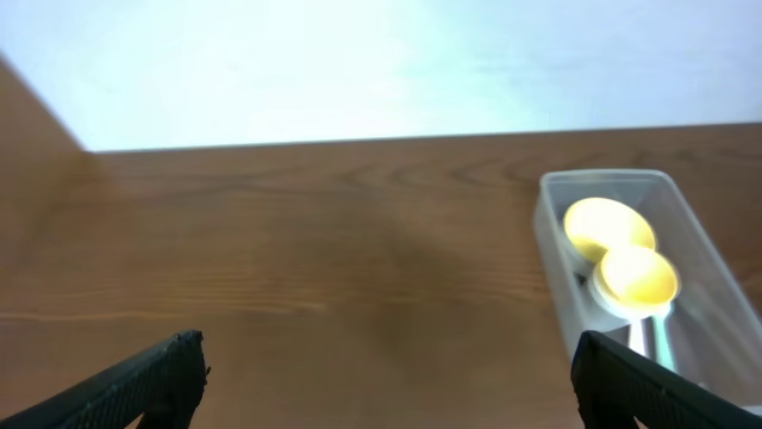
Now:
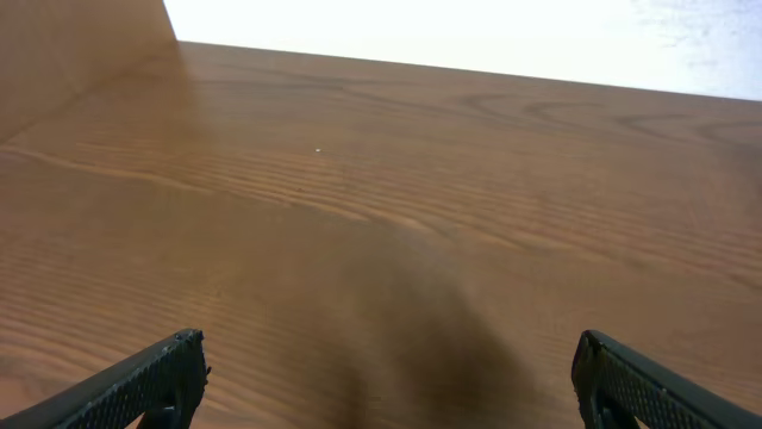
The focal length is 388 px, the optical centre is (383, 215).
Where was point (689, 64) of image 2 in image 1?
[496, 119]
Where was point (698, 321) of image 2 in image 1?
[487, 334]
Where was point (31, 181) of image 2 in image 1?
[35, 342]
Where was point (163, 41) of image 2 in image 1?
[76, 156]
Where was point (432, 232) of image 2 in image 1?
[336, 311]
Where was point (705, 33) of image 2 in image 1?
[499, 102]
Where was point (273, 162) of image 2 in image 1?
[216, 276]
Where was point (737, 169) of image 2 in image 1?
[523, 206]
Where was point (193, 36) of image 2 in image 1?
[102, 145]
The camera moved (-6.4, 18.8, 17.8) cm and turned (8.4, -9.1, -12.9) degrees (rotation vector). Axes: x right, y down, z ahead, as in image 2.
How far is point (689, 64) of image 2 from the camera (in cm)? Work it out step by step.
Match in image 1: (496, 119)
Lens distortion: small
Without the rotation = (496, 119) rotated by (-8.4, 9.1, 12.9) degrees = (577, 209)
Disparity in y = 209 - 64 = 145 px
Pixels from centre = 209 - 215 = -6 px
Depth = (focal length × move down - pixels from centre × move ahead) / disparity = (388 × 18.8 - (-6) × 17.8) / 145 = (7294.4 - (-106.8)) / 145 = 7401.2 / 145 = 51.0 cm
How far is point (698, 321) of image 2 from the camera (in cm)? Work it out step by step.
Match in image 1: (487, 334)
Lens distortion: small
Without the rotation = (487, 334) rotated by (-8.4, 9.1, 12.9) degrees = (525, 439)
Disparity in x = 525 - 698 = -173 px
Pixels from centre = 525 - 383 = 142 px
Depth = (focal length × move right - pixels from centre × move ahead) / disparity = (388 × (-6.4) - 142 × 17.8) / (-173) = (-2483.2 - 2527.6) / (-173) = -5010.8 / (-173) = 29.0 cm
